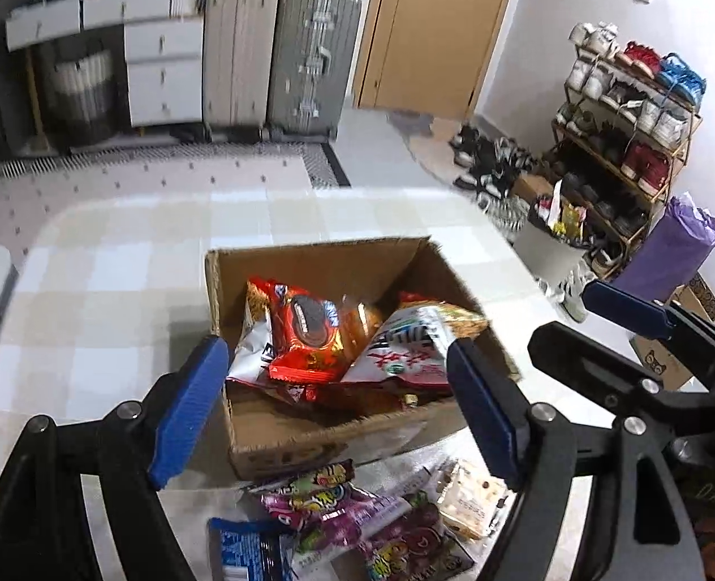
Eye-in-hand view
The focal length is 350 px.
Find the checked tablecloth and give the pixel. [121, 289]
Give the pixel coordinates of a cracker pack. [466, 498]
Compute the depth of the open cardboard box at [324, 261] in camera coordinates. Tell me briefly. Approximately 33.6 centimetres.
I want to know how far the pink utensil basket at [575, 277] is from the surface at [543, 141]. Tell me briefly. I don't see any pink utensil basket in this image.
